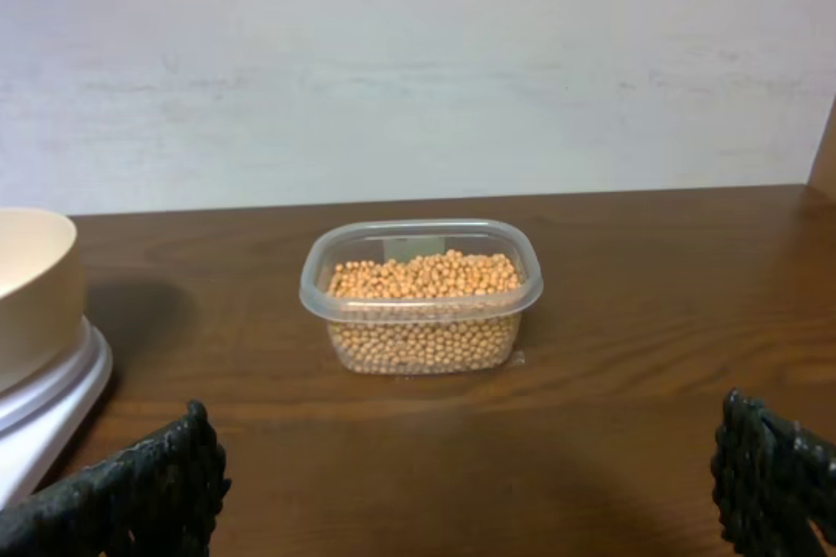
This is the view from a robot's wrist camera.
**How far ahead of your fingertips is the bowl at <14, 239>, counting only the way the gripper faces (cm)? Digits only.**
24.4

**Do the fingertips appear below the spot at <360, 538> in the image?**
no

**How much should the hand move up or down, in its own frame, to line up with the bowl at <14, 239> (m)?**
0.046 down

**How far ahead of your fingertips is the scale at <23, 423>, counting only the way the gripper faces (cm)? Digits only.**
14.8

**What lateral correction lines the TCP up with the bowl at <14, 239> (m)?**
0.303 to the left

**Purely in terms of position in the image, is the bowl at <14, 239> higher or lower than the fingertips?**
higher

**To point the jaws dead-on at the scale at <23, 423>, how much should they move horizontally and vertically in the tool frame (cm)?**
24.7 to the left, 12.2 down

